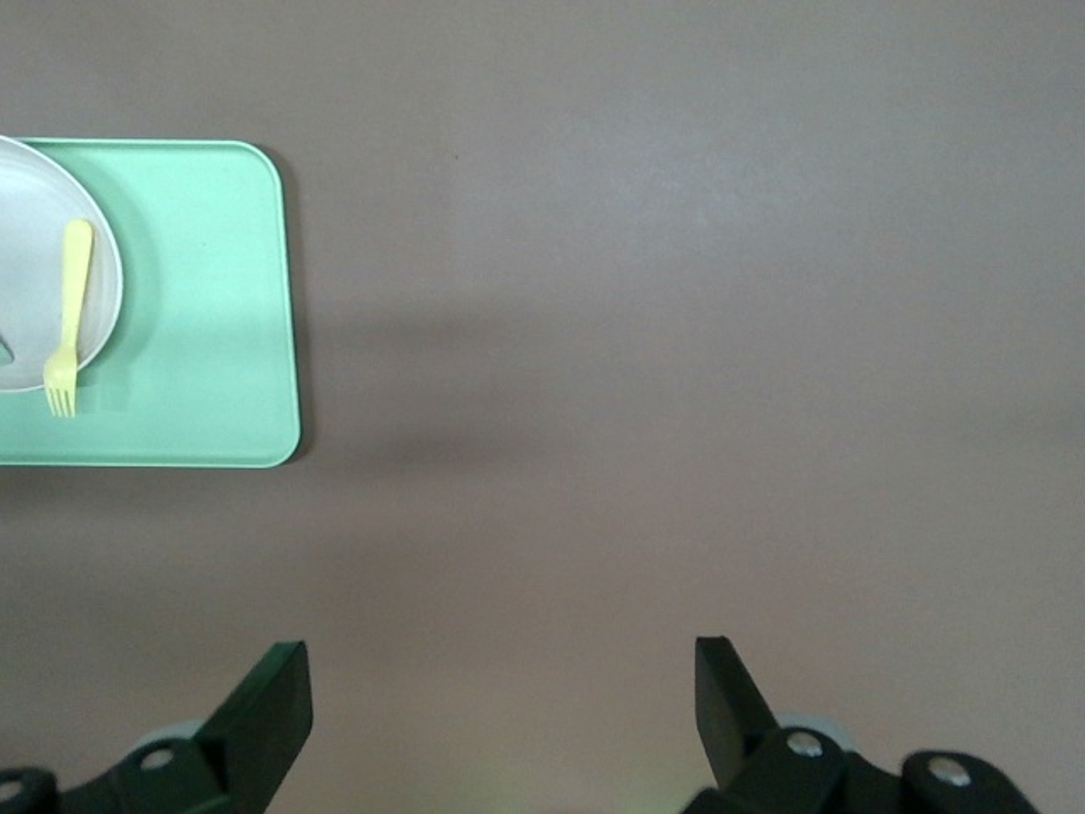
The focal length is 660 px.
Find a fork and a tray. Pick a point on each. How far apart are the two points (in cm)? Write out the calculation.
Fork: pixel (68, 314), depth: about 53.4 cm
Tray: pixel (204, 306), depth: about 53.9 cm
Gap in the image plane: about 11.0 cm
Depth gap = 53.9 - 53.4 = 0.5 cm
Straight-line distance = sqrt(gap in the image plane^2 + depth gap^2) = sqrt(11.0^2 + 0.5^2) = 11.0 cm
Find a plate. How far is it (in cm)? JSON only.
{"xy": [26, 221], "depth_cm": 52.1}
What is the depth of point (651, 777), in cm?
65.0
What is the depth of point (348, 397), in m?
0.561
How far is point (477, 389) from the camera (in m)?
0.558
